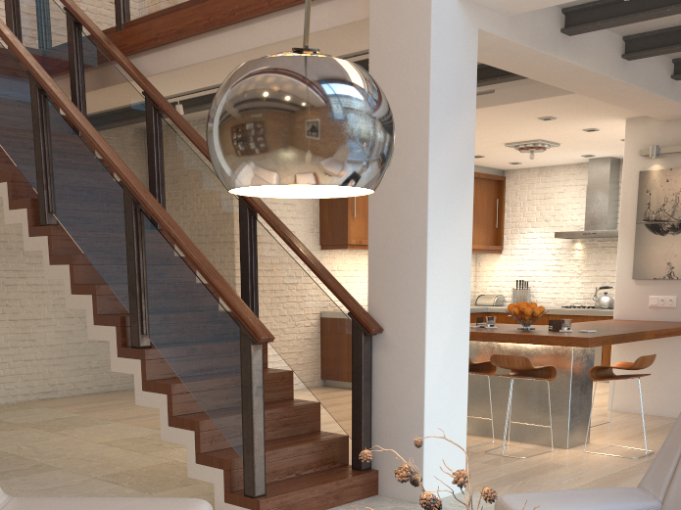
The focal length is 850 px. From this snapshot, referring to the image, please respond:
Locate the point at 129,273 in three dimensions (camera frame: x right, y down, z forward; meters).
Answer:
(-1.27, 0.11, 5.25)

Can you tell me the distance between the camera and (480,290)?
12909 mm

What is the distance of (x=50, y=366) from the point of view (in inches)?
375

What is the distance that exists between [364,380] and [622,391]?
431cm

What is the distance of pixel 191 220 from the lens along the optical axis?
634 cm

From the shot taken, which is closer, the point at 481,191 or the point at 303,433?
the point at 303,433

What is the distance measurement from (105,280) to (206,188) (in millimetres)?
1092

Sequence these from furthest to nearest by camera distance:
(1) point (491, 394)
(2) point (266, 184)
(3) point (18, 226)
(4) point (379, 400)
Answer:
(3) point (18, 226) → (1) point (491, 394) → (4) point (379, 400) → (2) point (266, 184)

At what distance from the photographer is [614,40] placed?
6609mm

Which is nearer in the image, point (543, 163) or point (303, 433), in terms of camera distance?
point (303, 433)

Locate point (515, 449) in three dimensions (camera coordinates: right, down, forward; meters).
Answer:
(1.39, 1.51, 6.58)

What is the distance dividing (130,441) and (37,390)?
2.94 m

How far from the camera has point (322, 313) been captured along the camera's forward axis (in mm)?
5444

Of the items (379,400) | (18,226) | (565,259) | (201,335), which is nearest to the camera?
(201,335)

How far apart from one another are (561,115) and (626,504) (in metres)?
5.80

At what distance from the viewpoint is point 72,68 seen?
728 cm

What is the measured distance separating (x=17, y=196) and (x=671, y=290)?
19.0ft

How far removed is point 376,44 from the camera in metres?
5.26

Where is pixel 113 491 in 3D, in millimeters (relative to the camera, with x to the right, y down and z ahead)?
(-1453, 1481, 5262)

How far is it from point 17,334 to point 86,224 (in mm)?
4225

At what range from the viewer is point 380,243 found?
17.1 feet

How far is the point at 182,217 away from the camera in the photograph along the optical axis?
21.0 ft

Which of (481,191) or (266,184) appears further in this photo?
(481,191)
